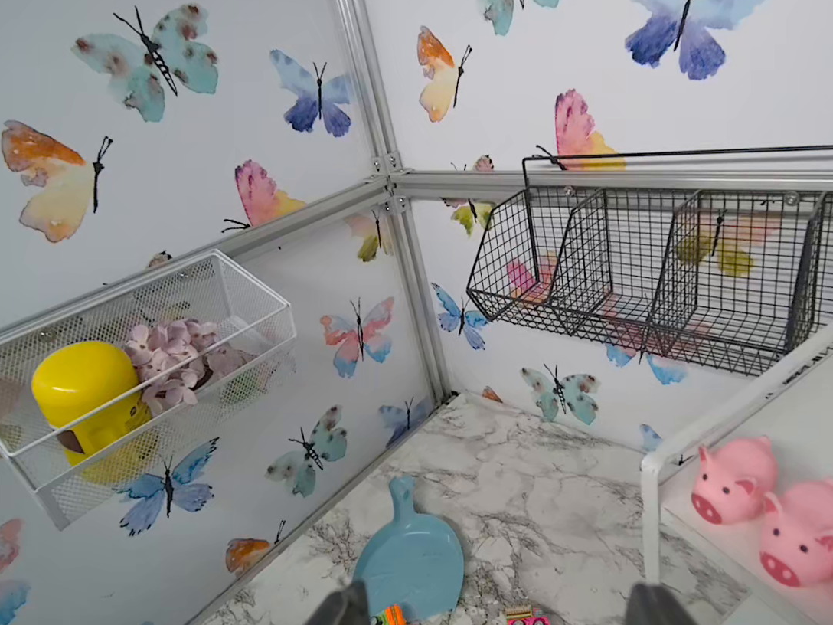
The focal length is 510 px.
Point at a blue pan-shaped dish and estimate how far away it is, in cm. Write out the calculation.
Position in the image: (410, 566)
Endpoints: (369, 540), (462, 563)
Size in the image = √((462 − 369)² + (563 − 540)²) = 96 px
Actual size ≈ 13.4 cm
Depth = focal length × actual size / size in the image = 510 × 13.4 / 96 = 71.2 cm
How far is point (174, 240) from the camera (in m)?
0.64
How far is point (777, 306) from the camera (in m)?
0.56
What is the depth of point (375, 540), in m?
0.70
